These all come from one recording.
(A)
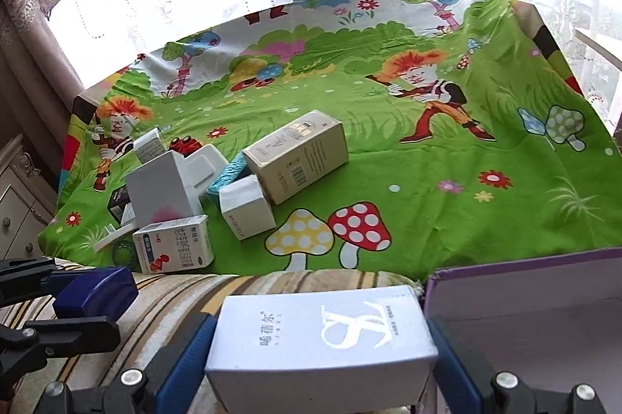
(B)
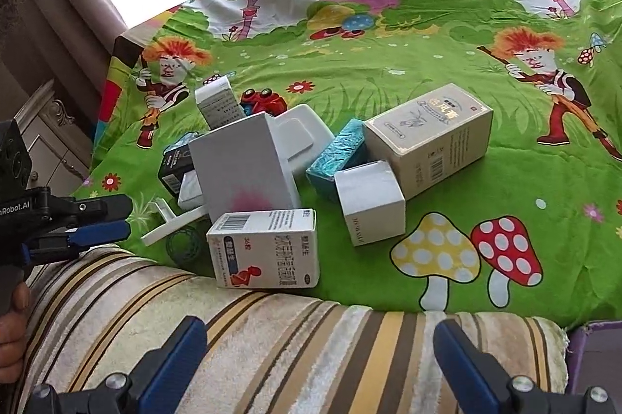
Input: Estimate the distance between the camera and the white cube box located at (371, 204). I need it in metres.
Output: Approx. 0.190 m.
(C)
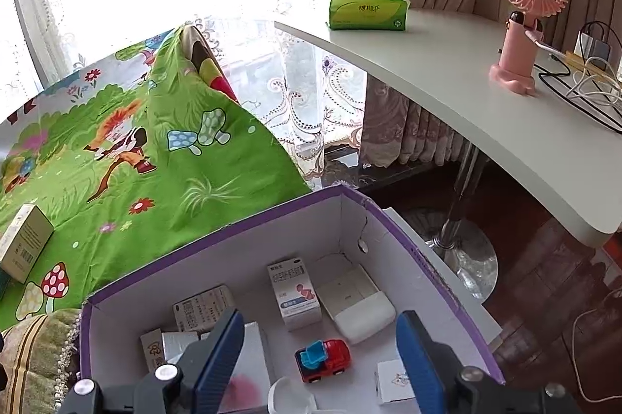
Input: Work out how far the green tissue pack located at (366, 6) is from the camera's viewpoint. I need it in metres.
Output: Approx. 0.386 m.
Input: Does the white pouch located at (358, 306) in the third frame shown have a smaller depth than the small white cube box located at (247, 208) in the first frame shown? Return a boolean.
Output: False
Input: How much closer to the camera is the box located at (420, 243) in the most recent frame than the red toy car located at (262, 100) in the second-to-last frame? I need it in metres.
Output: 0.051 m.
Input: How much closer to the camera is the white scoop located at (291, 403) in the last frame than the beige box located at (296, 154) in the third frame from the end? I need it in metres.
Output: 0.040 m.
